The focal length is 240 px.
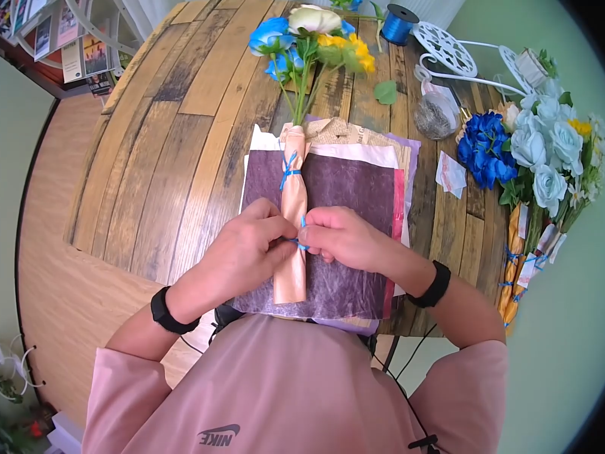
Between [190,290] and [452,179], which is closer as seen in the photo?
[190,290]

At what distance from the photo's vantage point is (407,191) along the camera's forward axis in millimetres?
404

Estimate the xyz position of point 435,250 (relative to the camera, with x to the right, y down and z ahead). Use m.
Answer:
(0.263, 0.044, 0.406)

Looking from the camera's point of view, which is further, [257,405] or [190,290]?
[190,290]

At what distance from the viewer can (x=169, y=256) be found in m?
0.353

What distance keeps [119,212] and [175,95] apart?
0.266 meters

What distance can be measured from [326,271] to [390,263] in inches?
5.40

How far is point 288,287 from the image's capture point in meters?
0.311

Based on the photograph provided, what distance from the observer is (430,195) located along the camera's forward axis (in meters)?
0.414

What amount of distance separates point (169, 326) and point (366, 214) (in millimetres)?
338

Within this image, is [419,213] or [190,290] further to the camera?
[419,213]

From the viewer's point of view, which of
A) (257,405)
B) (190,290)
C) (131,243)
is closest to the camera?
(257,405)

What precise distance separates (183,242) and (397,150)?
0.423 m

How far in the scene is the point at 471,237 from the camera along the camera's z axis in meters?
0.418

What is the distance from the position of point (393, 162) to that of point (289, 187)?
20.5 centimetres

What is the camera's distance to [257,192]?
0.372m

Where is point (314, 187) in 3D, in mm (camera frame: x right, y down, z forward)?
(21, -64, 379)

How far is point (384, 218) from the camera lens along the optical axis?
38.9 centimetres

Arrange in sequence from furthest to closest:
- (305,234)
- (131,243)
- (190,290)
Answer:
1. (131,243)
2. (305,234)
3. (190,290)

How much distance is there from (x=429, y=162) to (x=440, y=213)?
106 mm

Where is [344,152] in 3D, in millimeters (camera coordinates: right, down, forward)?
(75, -130, 390)

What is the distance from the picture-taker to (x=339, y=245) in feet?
0.856

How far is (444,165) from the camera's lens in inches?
16.72
